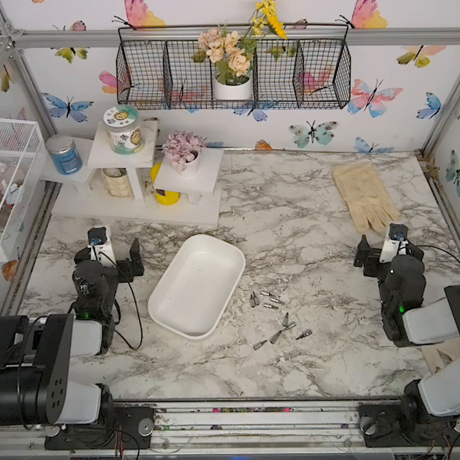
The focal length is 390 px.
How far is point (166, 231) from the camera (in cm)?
105.0
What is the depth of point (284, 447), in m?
0.743
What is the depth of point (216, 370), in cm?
82.6
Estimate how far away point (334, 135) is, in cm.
121.2
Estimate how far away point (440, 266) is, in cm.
98.2
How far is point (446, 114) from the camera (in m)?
1.138
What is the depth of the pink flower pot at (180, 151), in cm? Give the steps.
Endpoints: (161, 145), (200, 157)
True span ≈ 9.5 cm
Apparent span = √((200 - 161)² + (157 - 145)²) = 41 px
Distance = focal length · true span / apparent span = 390 · 9.5 / 41 = 90.4 cm
